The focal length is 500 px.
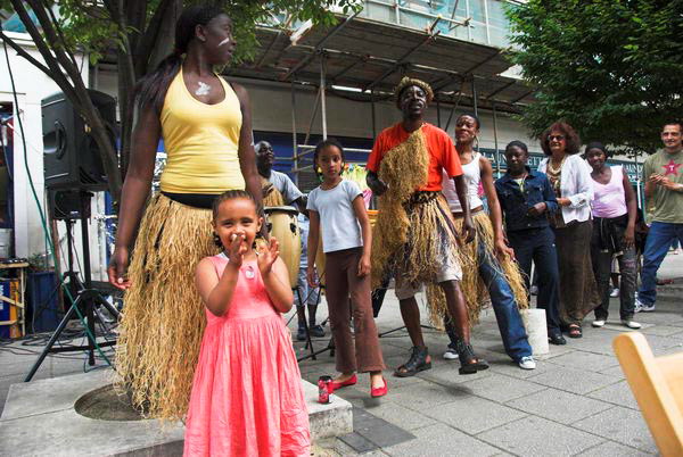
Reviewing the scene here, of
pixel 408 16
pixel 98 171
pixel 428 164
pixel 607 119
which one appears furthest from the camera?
pixel 408 16

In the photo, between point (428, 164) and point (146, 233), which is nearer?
point (146, 233)

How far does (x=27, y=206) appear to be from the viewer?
7.84 meters

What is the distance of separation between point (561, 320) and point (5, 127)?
8426 mm

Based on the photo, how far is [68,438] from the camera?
2.26 meters

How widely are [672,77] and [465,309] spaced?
5.31 m

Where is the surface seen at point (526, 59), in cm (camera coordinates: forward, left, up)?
(830, -305, 279)

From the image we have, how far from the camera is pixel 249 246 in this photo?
1953 mm

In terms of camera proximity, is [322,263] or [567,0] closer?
[322,263]

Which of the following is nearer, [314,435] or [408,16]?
[314,435]

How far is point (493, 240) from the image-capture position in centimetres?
414

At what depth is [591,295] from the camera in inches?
197

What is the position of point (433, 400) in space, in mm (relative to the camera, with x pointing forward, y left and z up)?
(3168, -577, -1086)

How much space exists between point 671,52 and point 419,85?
500 cm

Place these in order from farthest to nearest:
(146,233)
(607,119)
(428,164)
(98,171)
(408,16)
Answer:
(408,16) → (607,119) → (98,171) → (428,164) → (146,233)

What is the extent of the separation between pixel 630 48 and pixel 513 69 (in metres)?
6.91

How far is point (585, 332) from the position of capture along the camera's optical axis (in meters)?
4.93

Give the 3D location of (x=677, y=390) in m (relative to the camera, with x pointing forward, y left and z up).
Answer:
(0.95, -0.64, -0.31)

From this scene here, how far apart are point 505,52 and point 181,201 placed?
29.8ft

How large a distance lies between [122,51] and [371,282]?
7.58 feet

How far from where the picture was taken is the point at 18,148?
26.0ft

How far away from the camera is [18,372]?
461 centimetres

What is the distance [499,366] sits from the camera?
152 inches
